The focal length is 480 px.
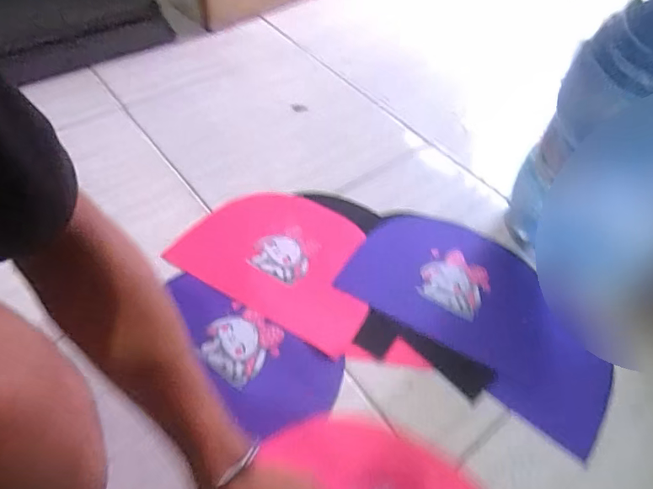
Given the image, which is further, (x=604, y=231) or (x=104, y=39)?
(x=104, y=39)

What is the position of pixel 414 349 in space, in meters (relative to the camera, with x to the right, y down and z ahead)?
(0.110, 0.133, 0.604)

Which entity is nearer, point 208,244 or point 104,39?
point 208,244

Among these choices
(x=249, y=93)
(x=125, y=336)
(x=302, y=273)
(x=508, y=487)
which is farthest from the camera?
(x=249, y=93)

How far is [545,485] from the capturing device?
51.1 centimetres

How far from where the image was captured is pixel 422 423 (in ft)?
1.785

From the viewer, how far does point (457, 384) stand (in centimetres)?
58.2

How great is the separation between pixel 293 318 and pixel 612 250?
0.457 meters

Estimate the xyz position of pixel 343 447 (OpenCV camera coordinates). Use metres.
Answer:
(0.019, 0.223, 0.531)

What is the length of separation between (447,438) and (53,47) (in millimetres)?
969

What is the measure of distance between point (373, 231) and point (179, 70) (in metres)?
0.547

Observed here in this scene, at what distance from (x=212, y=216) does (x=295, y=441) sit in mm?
353

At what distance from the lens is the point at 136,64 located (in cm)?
97.2

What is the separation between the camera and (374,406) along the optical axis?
55.7cm

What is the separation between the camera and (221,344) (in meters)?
0.601

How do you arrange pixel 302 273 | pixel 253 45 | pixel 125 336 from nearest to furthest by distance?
pixel 125 336, pixel 302 273, pixel 253 45

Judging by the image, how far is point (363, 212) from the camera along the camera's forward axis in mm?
760

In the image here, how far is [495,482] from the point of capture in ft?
1.669

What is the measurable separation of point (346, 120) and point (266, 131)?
148mm

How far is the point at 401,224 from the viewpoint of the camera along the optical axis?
75.0 centimetres

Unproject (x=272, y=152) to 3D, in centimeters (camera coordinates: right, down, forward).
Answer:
(-9.4, -16.0, 84.1)

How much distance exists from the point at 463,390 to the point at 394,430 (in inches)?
3.90
